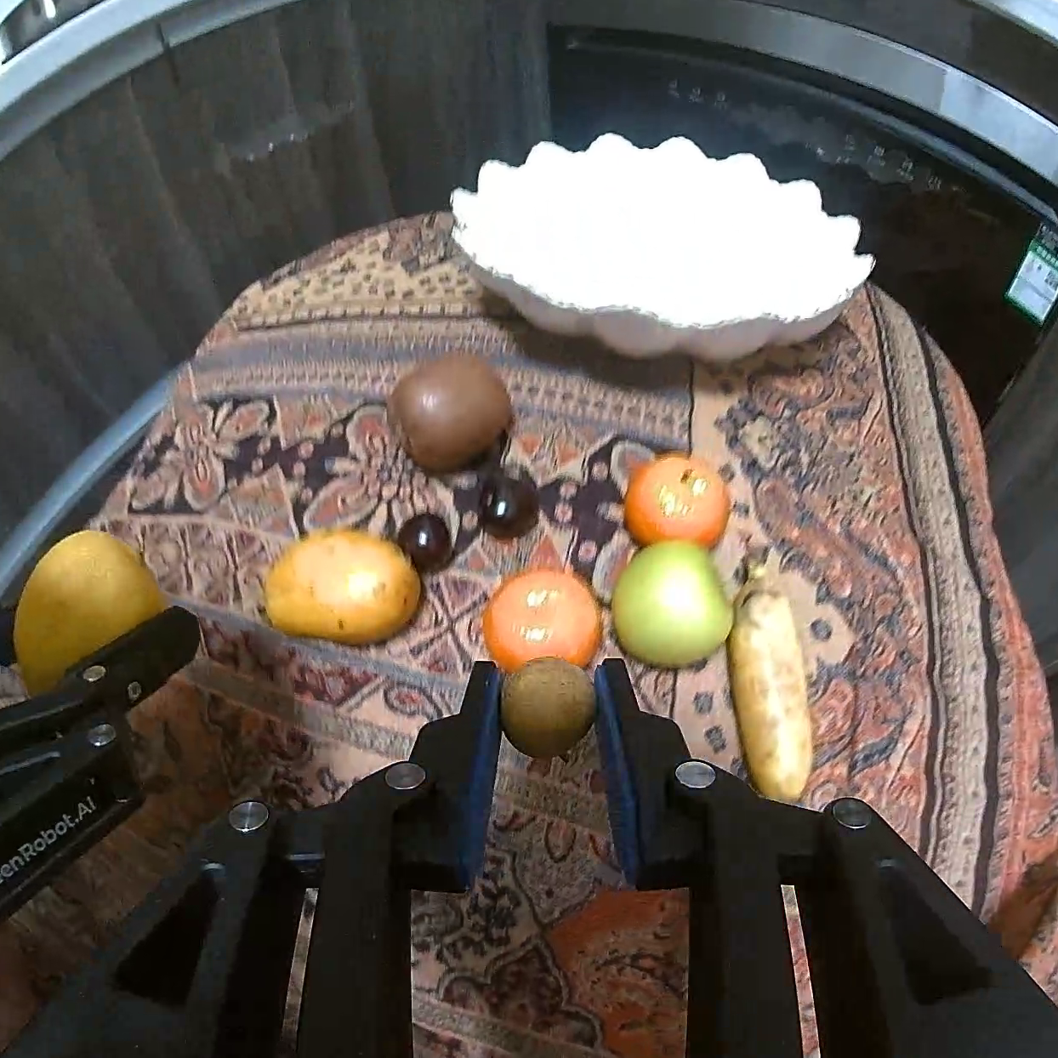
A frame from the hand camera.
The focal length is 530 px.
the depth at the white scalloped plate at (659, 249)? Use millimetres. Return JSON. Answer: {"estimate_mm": 355}
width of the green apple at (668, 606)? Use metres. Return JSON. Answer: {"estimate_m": 0.044}
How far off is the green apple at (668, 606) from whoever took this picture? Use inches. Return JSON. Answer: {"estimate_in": 7.3}
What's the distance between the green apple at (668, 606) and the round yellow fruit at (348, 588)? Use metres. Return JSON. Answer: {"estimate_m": 0.126}
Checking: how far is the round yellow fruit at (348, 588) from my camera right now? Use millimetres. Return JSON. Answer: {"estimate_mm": 202}
